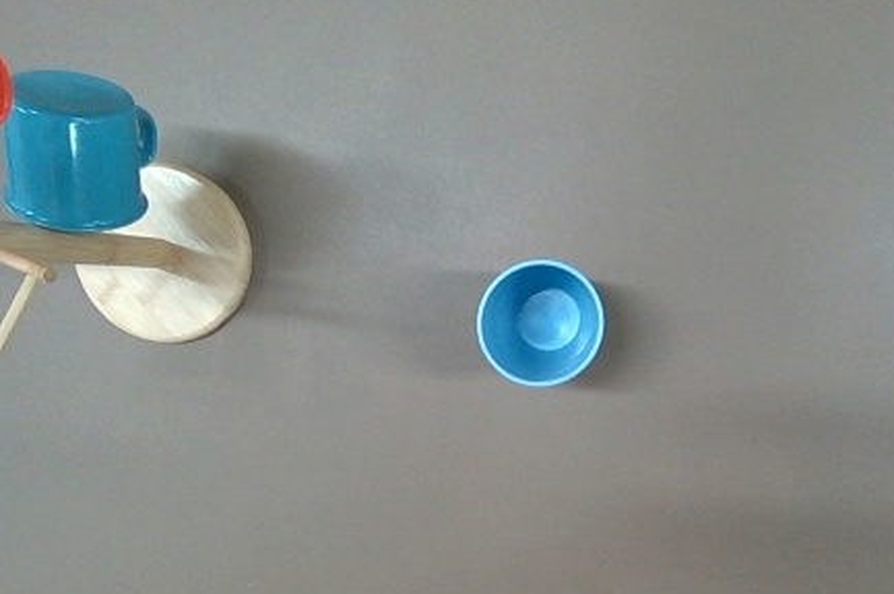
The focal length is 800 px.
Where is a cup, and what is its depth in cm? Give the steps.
Location: (81, 139)
Edge pixels: (80, 73), (80, 229)
Size in the image = 229 − 73 = 156 px
Physical size ≈ 8.9 cm
Depth = focal length × physical size ÷ size in the image = 800 × 8.9 ÷ 156 = 45.6 cm
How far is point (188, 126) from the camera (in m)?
0.588
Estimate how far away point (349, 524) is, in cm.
63.0
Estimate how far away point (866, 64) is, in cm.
57.0
